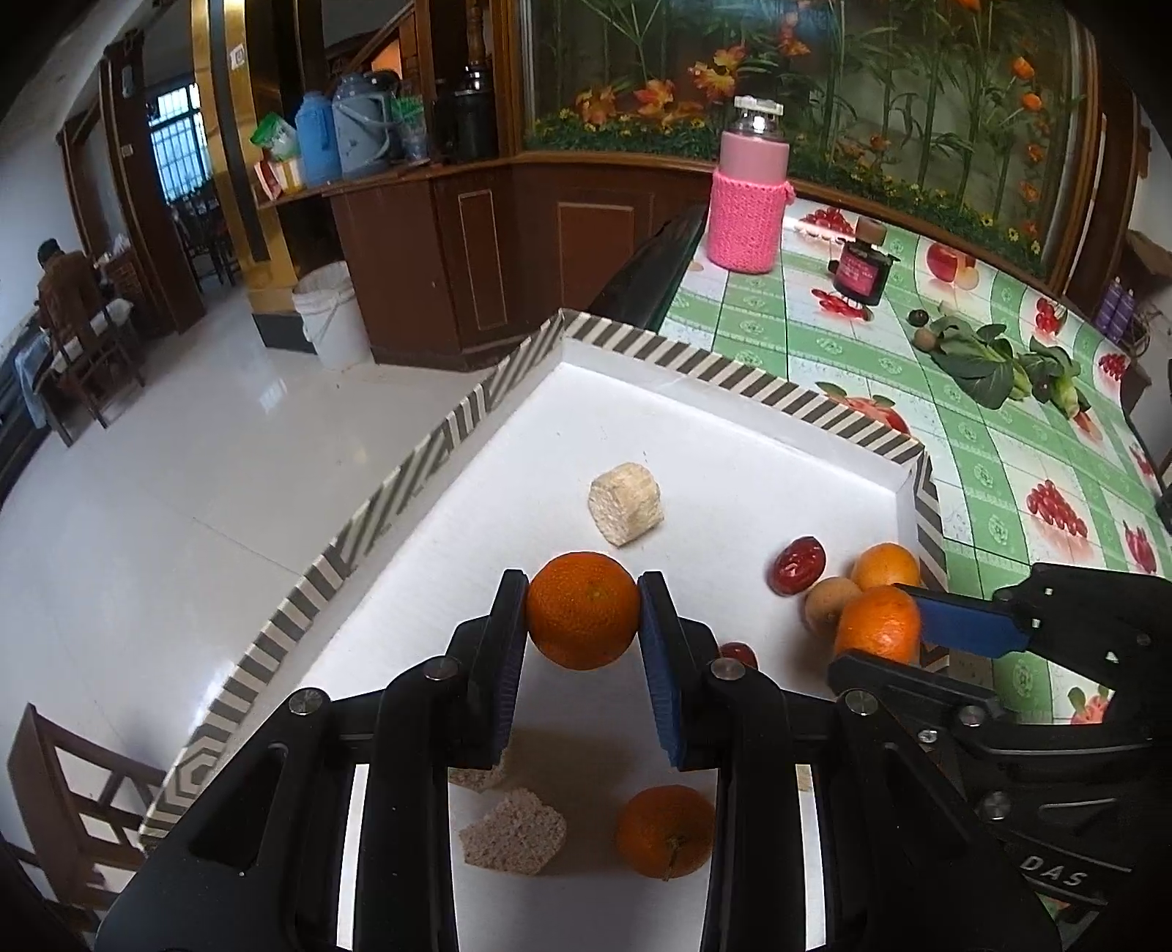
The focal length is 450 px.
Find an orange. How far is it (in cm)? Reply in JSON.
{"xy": [584, 600], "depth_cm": 10.4}
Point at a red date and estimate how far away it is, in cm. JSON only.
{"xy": [795, 570], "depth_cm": 16.7}
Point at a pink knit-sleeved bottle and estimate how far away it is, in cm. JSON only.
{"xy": [751, 190], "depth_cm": 34.1}
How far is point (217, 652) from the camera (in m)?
0.852
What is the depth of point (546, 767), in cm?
13.0
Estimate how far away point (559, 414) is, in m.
0.240
